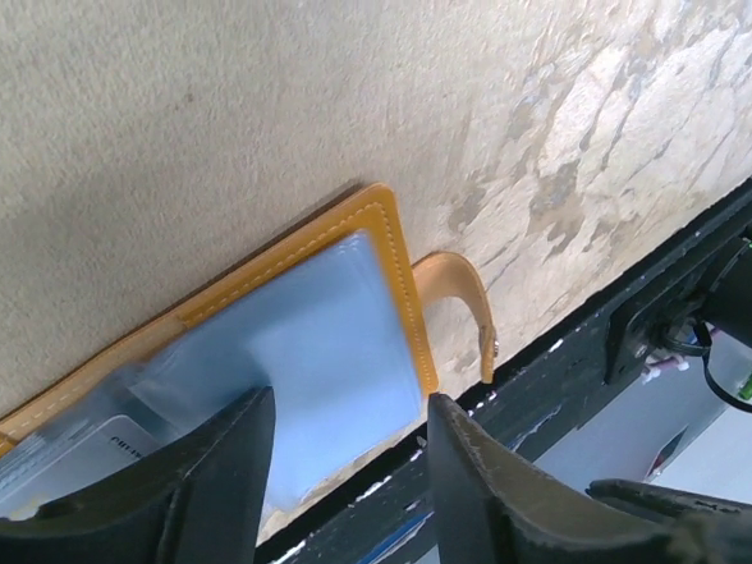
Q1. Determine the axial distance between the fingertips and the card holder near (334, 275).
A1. Moving straight along its axis, the tool tip reaches the level of the card holder near (334, 275) after 0.017 m.

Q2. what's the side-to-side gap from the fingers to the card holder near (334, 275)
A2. The left/right displacement of the card holder near (334, 275) relative to the tool tip is 0.003 m left.

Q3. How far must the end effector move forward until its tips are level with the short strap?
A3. The axial distance from the jaws to the short strap is 0.049 m.

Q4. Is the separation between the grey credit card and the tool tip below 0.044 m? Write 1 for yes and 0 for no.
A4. 0

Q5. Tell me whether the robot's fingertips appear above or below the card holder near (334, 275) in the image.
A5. The robot's fingertips appear below the card holder near (334, 275) in the image.

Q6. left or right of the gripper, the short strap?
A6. To reach the short strap, the hand has to go right.

